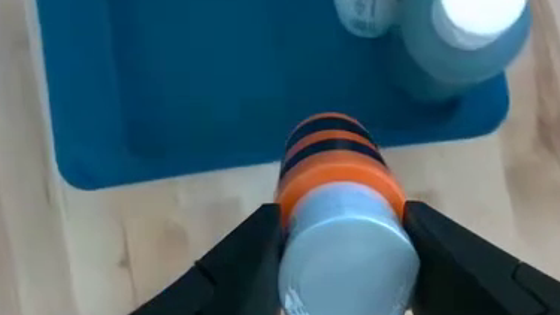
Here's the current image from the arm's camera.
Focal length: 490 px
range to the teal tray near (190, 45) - 34.0 cm
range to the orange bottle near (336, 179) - 10.7 cm
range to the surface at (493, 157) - 30.9 cm
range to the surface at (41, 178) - 36.2 cm
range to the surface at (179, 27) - 34.1 cm
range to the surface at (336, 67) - 32.3 cm
